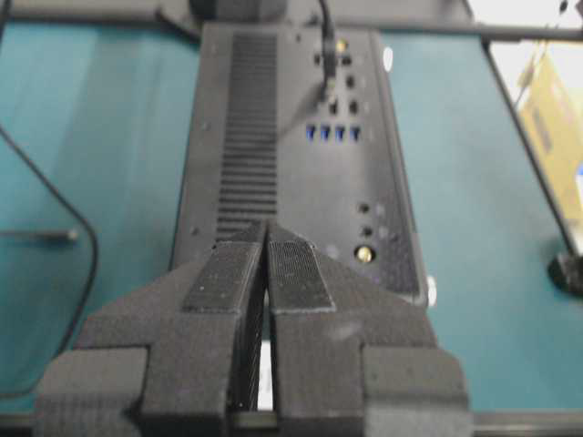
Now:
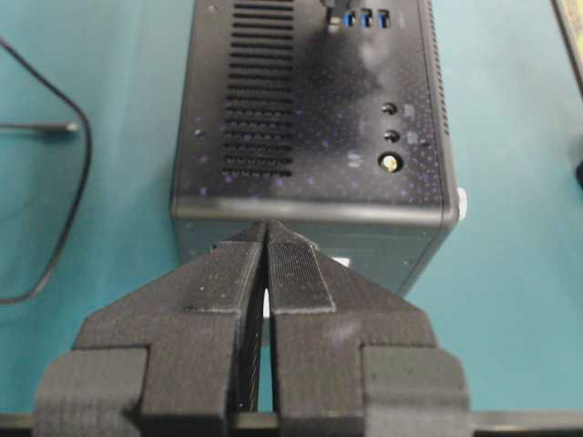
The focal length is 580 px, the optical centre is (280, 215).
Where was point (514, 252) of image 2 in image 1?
[494, 349]
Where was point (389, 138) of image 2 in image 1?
[363, 234]
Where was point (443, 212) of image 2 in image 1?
[413, 298]
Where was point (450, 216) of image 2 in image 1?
[420, 301]
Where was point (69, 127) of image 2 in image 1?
[70, 234]
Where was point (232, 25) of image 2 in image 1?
[223, 140]
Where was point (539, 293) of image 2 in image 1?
[522, 389]
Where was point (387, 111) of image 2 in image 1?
[361, 211]
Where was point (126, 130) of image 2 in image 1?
[123, 239]
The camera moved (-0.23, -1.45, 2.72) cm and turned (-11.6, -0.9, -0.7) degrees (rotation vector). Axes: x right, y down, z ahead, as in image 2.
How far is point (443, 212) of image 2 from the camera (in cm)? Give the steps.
Match in image 1: (413, 298)
Lens distortion: small
Corrected for the turn = (413, 298) rotated by (11.6, 0.9, 0.7) degrees = (421, 182)
Shift in y = 182 - 212 = -30 px
Pixels from centre = 182 - 215 = -33 px
Depth = (focal length * move down - pixels from centre * move ahead) / shift = (580 * (-1.45) - (-33) * 2.72) / (-30) = (-841 - (-89.76)) / (-30) = -751.24 / (-30) = 25.0 cm
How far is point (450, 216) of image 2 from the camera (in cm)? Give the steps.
Match in image 1: (420, 301)
Lens distortion: small
Corrected for the turn = (420, 301) rotated by (11.6, 0.9, 0.7) degrees = (428, 185)
Shift in y = 185 - 216 = -31 px
Pixels from centre = 185 - 215 = -30 px
Depth = (focal length * move down - pixels from centre * move ahead) / shift = (580 * (-1.45) - (-30) * 2.72) / (-31) = (-841 - (-81.6)) / (-31) = -759.4 / (-31) = 24.5 cm
